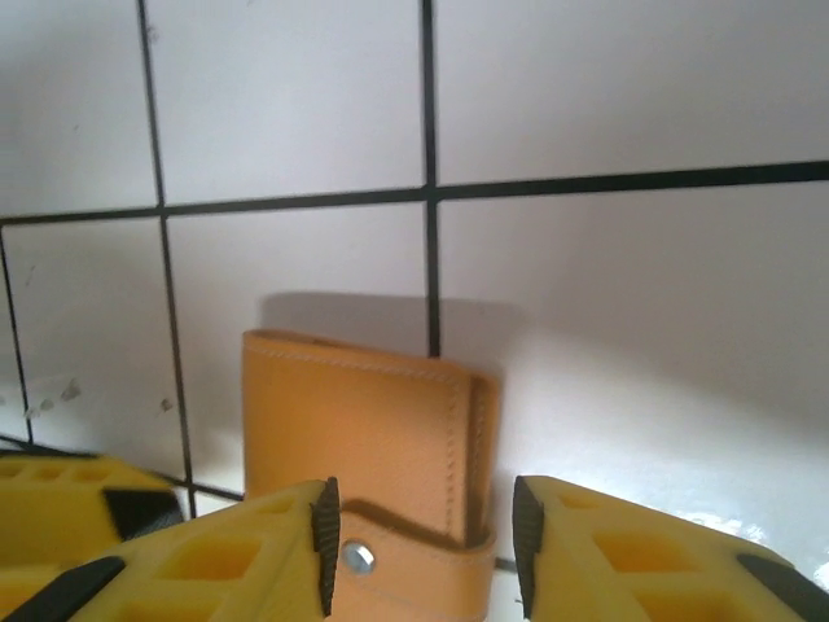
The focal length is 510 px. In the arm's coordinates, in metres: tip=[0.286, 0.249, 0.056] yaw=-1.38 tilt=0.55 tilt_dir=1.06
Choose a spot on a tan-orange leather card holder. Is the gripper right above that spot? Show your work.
Tan-orange leather card holder: at (402, 426)
Spot straight below the gripper: (484, 443)
Offset right in the image ≈ -0.020 m
Offset up in the image ≈ 0.004 m
Image right, in the arm's axes = (cos(yaw), sin(yaw)) = (cos(-1.38), sin(-1.38)) = (0.190, -0.982)
Image up, in the arm's axes = (-sin(yaw), cos(yaw)) = (0.982, 0.190)
Move = offset right · image right + offset up · image up = -0.020 · (0.190, -0.982) + 0.004 · (0.982, 0.190) = (0.000, 0.020) m
Goal = tip + move = (0.286, 0.249) + (0.000, 0.020) = (0.286, 0.269) m
Length of the move = √(0.000² + 0.020²) = 0.02000 m
Lined up (within 0.02 m)? 0.02000 ≥ 0.02, so no
